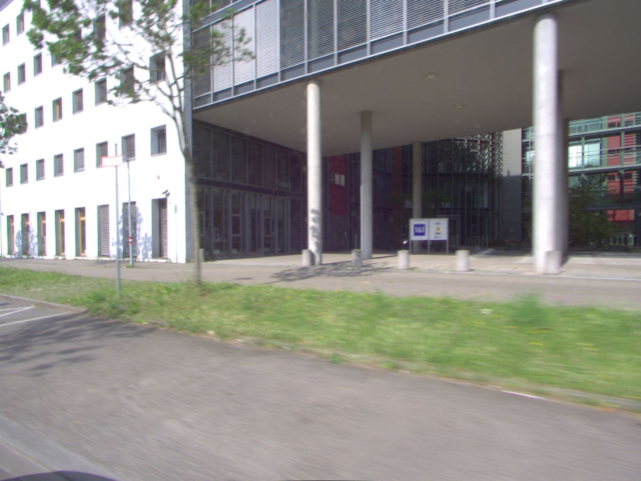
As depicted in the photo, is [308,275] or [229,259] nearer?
[308,275]

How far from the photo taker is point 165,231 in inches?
818

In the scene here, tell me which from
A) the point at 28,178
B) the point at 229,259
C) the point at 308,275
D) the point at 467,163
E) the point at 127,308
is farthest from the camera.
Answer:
the point at 467,163

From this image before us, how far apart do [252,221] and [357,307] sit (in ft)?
75.1

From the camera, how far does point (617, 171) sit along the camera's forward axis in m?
38.5

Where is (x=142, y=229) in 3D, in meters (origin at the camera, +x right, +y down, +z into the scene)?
(-9.36, -0.58, 20.73)

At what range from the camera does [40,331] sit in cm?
662

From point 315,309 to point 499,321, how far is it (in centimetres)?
280

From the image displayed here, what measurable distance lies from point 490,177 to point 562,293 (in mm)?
36663

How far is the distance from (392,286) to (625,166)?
39234 millimetres

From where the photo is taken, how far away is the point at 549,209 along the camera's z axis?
11.1 m

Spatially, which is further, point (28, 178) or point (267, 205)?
point (28, 178)

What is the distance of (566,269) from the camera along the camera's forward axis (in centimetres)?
1261

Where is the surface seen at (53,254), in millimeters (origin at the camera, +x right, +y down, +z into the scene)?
(-17900, 918, 26432)

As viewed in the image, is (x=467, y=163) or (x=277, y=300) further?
(x=467, y=163)

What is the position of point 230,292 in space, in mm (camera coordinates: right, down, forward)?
(-1982, 1094, 8618)

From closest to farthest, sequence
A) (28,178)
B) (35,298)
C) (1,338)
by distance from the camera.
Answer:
(1,338)
(35,298)
(28,178)

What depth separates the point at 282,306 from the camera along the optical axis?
6.93 metres

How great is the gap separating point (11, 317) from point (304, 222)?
21.2 meters

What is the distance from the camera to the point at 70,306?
8.52m

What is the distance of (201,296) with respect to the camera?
8.17m

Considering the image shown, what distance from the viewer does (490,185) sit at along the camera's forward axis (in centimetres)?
4139

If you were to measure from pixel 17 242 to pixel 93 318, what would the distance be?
29.2 m
